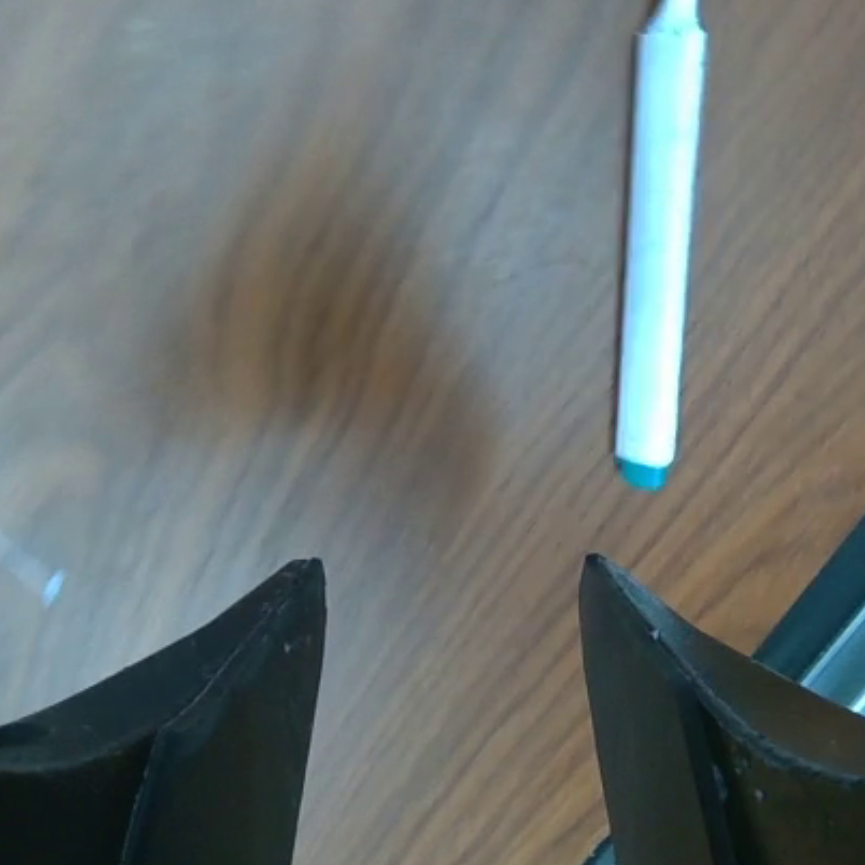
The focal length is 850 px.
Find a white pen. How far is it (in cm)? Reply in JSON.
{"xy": [672, 44], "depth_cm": 15.9}
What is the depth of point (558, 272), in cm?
17.9
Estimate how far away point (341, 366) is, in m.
0.18
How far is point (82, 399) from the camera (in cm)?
17.0
